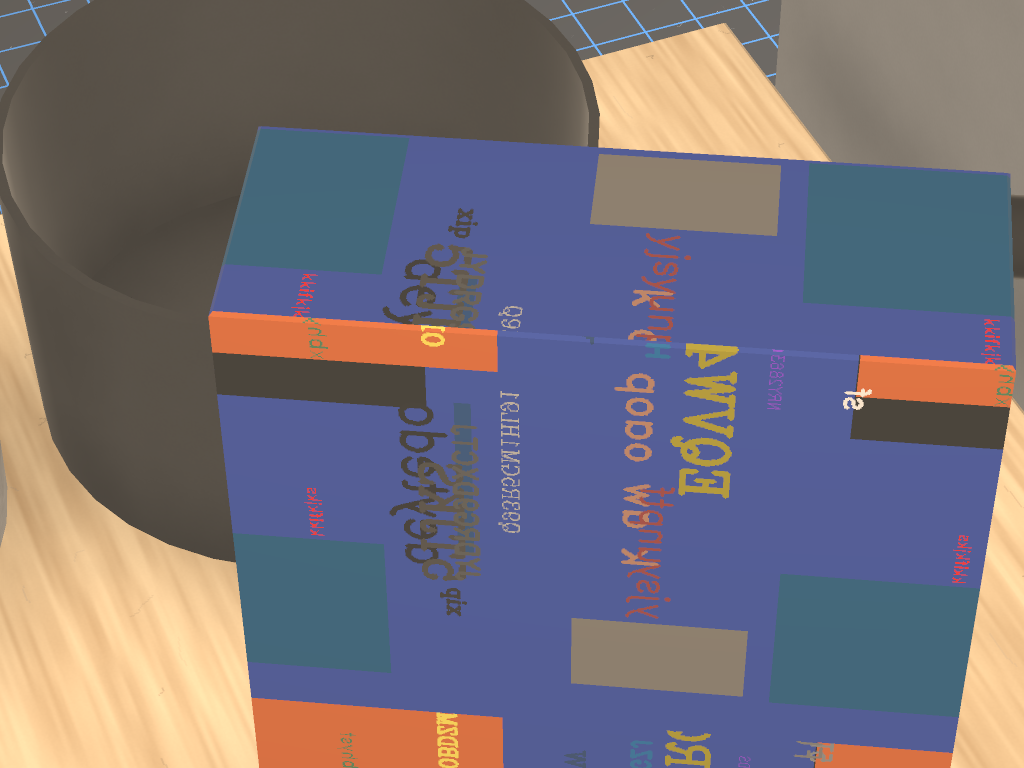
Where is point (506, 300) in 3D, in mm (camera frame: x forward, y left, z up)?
(562, 1, 17)

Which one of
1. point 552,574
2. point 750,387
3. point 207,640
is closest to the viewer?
point 750,387

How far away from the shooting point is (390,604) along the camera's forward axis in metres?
0.616

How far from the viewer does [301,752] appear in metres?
0.656

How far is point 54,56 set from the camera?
0.823 metres

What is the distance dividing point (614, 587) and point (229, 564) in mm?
223

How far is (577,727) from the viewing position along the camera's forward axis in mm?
639

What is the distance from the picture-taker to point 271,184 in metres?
0.587

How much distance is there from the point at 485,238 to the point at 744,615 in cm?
10.1

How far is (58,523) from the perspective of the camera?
81.4 centimetres

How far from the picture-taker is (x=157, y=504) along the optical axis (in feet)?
2.613

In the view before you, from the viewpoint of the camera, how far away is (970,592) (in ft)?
1.948

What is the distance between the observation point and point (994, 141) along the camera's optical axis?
2.870 ft

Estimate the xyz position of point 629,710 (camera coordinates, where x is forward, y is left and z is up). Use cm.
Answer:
(63.3, -2.6, -7.3)

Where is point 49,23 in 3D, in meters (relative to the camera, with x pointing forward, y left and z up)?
(2.055, 0.336, 0.262)

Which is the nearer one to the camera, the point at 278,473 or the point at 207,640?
the point at 278,473

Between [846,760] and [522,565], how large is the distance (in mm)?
93

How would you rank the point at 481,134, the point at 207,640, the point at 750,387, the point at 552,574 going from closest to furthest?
the point at 750,387
the point at 552,574
the point at 207,640
the point at 481,134

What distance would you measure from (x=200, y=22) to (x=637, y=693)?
0.317 metres

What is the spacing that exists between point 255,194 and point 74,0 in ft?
5.027

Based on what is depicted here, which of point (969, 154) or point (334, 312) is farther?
point (969, 154)

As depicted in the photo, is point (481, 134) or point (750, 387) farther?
point (481, 134)

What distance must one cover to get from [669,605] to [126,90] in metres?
0.323
